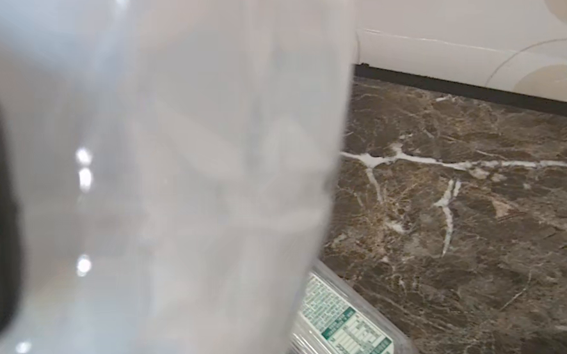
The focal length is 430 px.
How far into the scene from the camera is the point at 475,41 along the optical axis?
49.6 centimetres

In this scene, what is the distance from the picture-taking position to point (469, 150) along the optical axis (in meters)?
0.444

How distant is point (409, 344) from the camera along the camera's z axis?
0.285 metres

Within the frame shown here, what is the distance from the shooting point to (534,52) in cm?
48.9

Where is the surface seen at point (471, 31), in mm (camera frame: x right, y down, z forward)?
(161, -120, 490)

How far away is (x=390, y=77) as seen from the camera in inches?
19.84

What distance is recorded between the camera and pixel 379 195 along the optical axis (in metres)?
0.415

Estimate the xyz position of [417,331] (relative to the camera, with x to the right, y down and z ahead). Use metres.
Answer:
(0.094, 0.109, 0.347)

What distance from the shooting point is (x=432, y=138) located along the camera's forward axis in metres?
0.451

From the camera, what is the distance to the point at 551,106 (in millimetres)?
485

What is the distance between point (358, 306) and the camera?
29.3 centimetres

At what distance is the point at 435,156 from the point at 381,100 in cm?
7.5

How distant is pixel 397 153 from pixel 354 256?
0.355 feet

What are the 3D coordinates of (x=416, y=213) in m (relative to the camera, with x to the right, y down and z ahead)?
(0.103, 0.032, 0.404)

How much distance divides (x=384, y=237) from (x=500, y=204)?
93 millimetres

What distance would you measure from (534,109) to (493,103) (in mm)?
32
